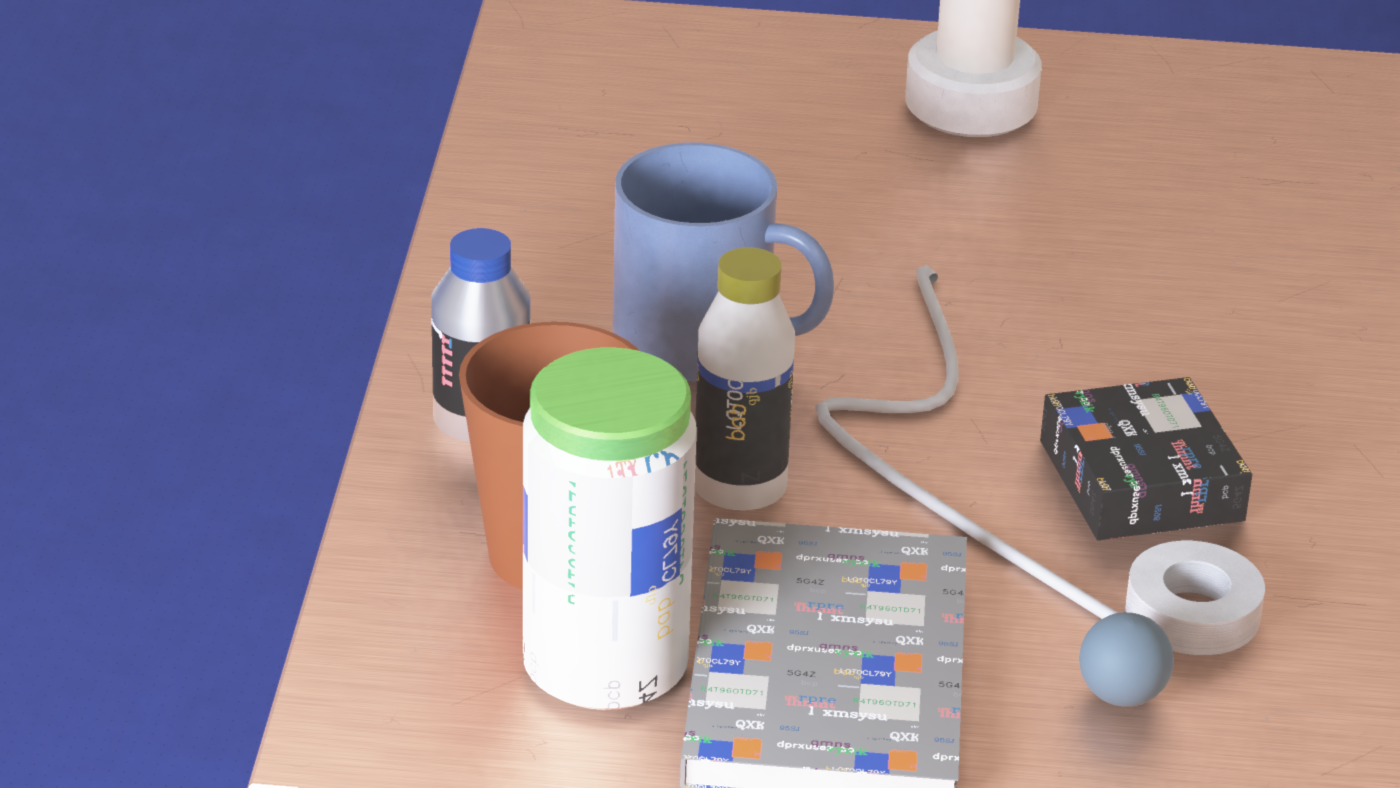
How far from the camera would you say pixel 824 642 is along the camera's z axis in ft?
5.201

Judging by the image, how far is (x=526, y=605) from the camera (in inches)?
61.38

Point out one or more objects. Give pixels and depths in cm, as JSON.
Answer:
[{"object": "mug", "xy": [688, 255], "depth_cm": 174.4}]

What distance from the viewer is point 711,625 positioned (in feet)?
5.227

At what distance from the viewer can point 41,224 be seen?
10.571ft

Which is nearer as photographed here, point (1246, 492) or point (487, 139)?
point (1246, 492)

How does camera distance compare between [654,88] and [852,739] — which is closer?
[852,739]

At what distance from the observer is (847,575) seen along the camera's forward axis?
162.7cm

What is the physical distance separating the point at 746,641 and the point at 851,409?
0.219 m

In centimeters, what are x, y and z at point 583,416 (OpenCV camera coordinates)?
(-5.0, 1.0, 149.0)

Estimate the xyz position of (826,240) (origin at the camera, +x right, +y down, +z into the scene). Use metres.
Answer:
(0.070, -0.084, 1.905)

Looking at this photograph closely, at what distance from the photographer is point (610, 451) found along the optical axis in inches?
58.40

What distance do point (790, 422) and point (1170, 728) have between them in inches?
9.83

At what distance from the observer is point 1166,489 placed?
65.99 inches

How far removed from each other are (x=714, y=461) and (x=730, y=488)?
0.016m

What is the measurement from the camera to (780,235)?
5.766 feet

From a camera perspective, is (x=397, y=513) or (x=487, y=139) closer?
(x=397, y=513)

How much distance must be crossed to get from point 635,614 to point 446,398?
239mm
